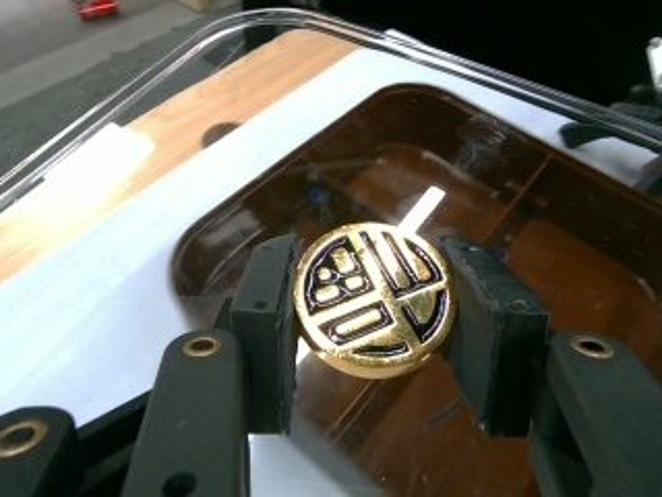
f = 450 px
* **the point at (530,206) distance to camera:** 0.350 meters.
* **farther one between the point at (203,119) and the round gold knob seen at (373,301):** The point at (203,119).
